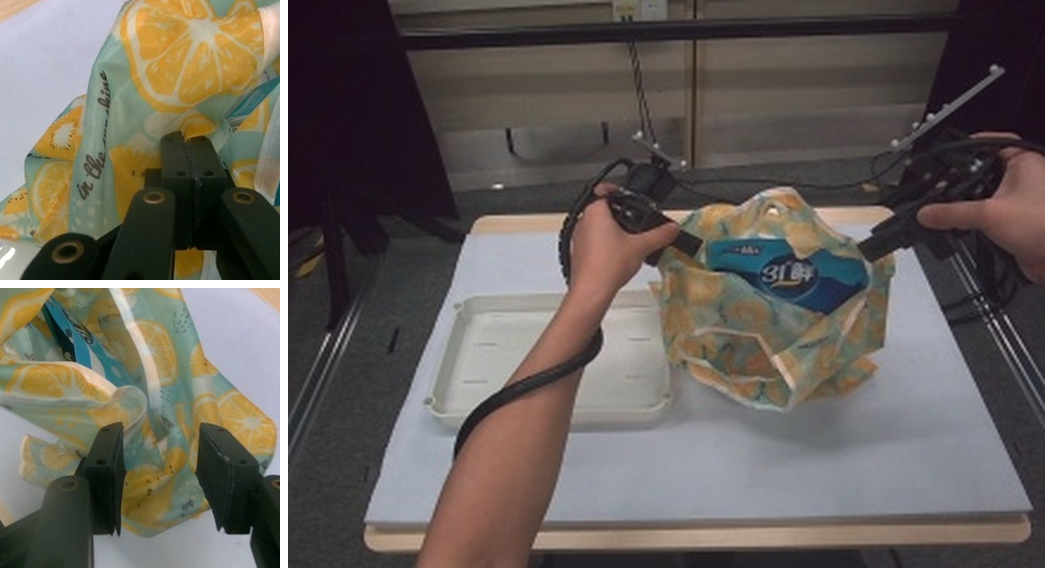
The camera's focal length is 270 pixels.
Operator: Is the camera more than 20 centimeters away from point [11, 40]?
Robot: Yes.
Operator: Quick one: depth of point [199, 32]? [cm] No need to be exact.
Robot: Close to 10 centimeters.
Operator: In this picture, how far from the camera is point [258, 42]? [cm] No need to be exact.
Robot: 9 centimeters, roughly.
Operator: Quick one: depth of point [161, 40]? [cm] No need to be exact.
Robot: Point [161, 40] sits about 10 centimeters away.
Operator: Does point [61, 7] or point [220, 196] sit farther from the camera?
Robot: I'd go with point [61, 7].
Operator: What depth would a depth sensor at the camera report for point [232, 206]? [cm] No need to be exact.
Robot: 7 centimeters.
